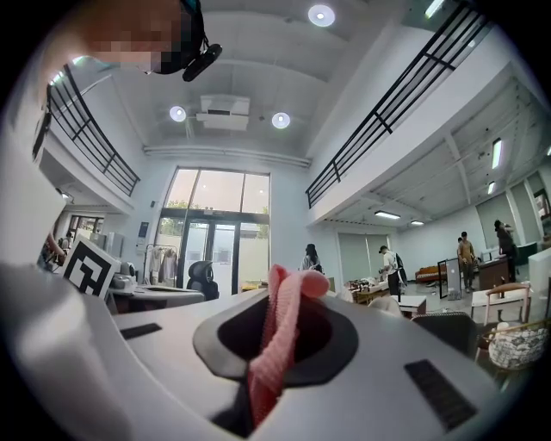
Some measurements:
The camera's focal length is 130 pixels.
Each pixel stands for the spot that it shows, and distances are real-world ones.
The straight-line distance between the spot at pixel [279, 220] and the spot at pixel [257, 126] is 3.509 meters.
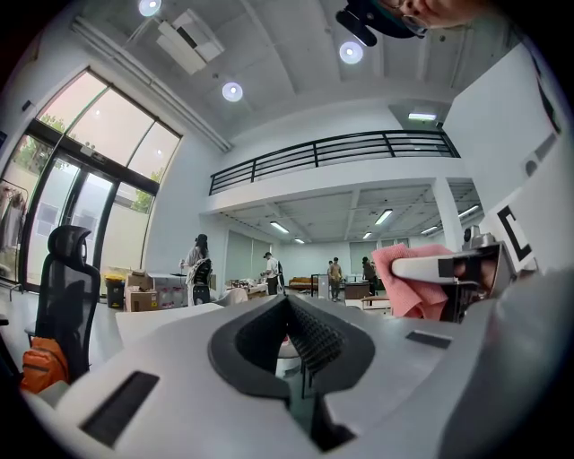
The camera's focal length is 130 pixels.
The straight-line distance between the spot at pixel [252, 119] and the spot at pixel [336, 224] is 4.733 meters.
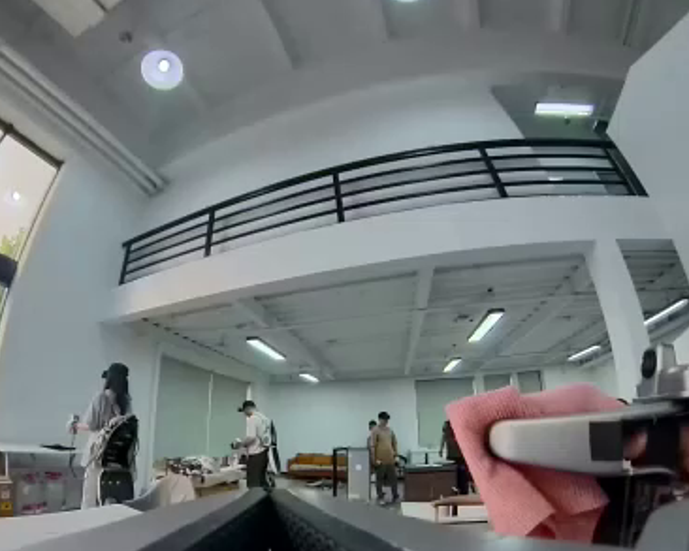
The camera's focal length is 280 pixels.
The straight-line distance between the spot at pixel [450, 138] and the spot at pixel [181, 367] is 5.240 meters.
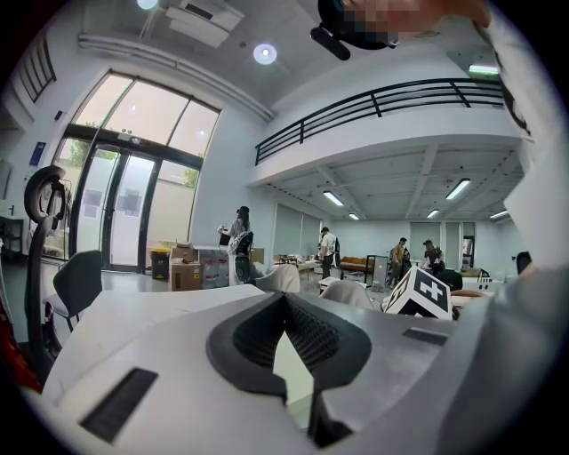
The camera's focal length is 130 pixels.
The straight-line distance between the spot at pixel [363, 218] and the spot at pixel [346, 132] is 4.538 meters.
